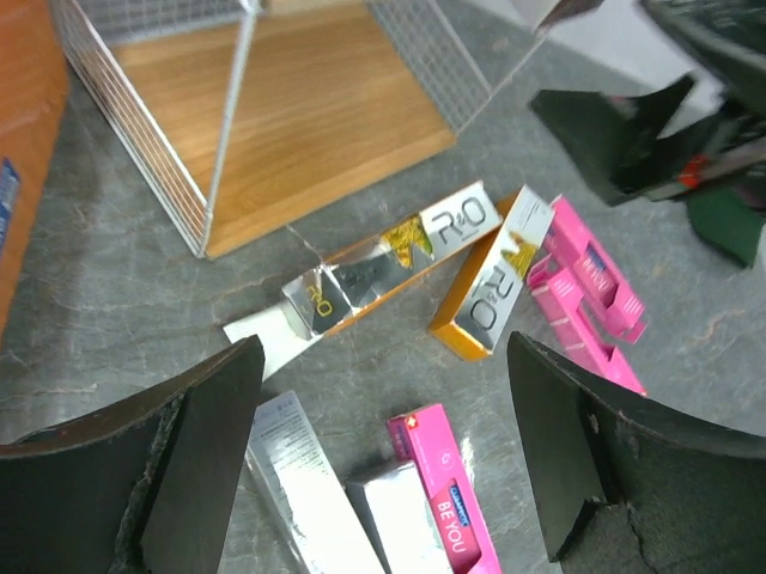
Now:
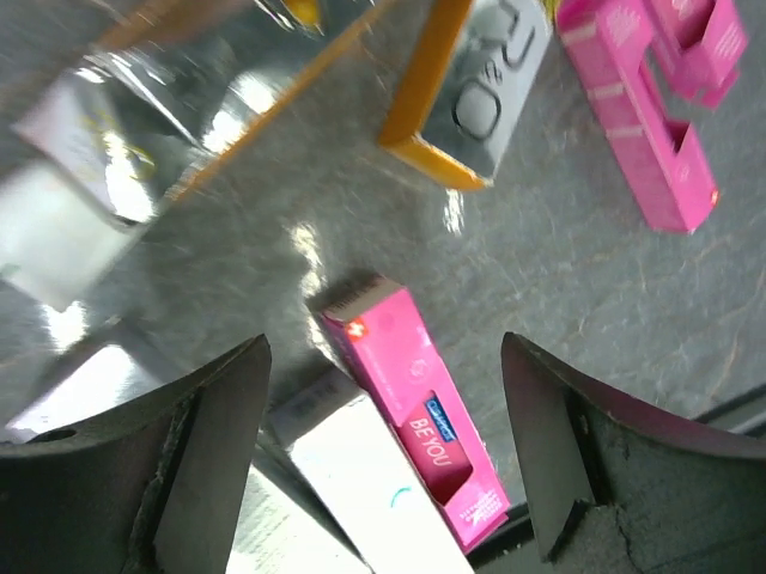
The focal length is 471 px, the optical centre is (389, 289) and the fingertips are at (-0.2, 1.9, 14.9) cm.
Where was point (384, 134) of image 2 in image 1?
[432, 324]
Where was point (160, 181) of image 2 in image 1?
[333, 319]
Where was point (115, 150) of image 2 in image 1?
[317, 301]
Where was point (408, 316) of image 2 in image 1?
[442, 422]
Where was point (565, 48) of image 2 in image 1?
[533, 297]
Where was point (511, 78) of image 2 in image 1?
[501, 301]
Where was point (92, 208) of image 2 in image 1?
[296, 328]
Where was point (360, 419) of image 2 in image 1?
[408, 480]
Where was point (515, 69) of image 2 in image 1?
[503, 298]
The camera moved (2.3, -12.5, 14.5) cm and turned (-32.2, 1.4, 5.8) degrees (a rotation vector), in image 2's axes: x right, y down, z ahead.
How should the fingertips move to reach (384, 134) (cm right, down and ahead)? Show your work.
In image 1: (432, 324)
Lens distortion: small
With the camera's turn undone = (432, 324) rotated by (32.2, -1.4, -5.8) degrees = (414, 35)
Parallax in y = 35 − 134 = -99 px
Pixels from centre = 35 − 289 = -254 px
Depth = (focal length × move down − pixels from centre × move ahead) / parallax = (471 × (-12.5) − (-254) × 14.5) / (-99) = (-5887.5 − (-3683)) / (-99) = -2204.5 / (-99) = 22.3 cm
Right of the camera = (x − centre x) × depth / focal length = (384 − 389) × 22.3 / 471 = -0.2 cm
Down from the camera = (y − centre y) × depth / focal length = (134 − 289) × 22.3 / 471 = -7.3 cm
Offset = (right, down, depth) − fingertips = (-0.2, -7.3, 22.3) − (-0.2, 1.9, 14.9) = (0.0, -9.2, 7.4) cm
Is that point where the fingertips would close? no
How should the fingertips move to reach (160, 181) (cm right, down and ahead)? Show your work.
In image 1: (333, 319)
Lens distortion: small
With the camera's turn undone = (333, 319) rotated by (32.2, -1.4, -5.8) degrees = (302, 40)
Parallax in x = 302 − 160 = 142 px
Pixels from centre = 302 − 389 = -87 px
Depth = (focal length × move right − pixels from centre × move ahead) / parallax = (471 × 2.3 − (-87) × 14.5) / 142 = (1083.3 − (-1261.5)) / 142 = 2344.8 / 142 = 16.5 cm
Right of the camera = (x − centre x) × depth / focal length = (160 − 389) × 16.5 / 471 = -8.0 cm
Down from the camera = (y − centre y) × depth / focal length = (181 − 289) × 16.5 / 471 = -3.8 cm
Offset = (right, down, depth) − fingertips = (-8.0, -3.8, 16.5) − (-0.2, 1.9, 14.9) = (-7.8, -5.7, 1.6) cm
Is that point where the fingertips would close? no
